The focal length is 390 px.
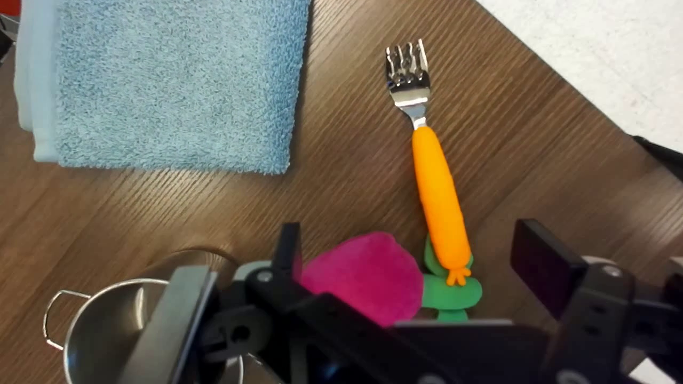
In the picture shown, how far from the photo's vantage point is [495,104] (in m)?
0.241

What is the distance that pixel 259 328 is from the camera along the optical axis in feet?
0.349

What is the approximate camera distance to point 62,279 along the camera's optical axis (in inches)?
10.64

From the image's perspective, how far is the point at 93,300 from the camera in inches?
7.86

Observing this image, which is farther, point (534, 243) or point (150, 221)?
point (150, 221)

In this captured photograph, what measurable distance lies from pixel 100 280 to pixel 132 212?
5.4 centimetres

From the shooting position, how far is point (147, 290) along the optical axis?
26.5cm

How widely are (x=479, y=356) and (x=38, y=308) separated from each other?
311mm

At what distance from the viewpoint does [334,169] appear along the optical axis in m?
0.252

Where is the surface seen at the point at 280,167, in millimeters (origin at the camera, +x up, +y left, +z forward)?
(15, 36, 232)

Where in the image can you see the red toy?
(367, 272)

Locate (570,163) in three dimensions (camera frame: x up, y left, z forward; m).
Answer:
(0.018, -0.142, 0.243)

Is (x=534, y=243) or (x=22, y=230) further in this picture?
(x=22, y=230)

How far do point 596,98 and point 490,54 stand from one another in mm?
832

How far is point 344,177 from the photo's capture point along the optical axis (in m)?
0.253

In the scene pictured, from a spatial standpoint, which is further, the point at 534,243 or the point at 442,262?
the point at 442,262

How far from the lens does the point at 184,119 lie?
9.12 inches

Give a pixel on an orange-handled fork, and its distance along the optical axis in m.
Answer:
(429,160), 0.231 m

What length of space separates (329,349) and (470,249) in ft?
0.633
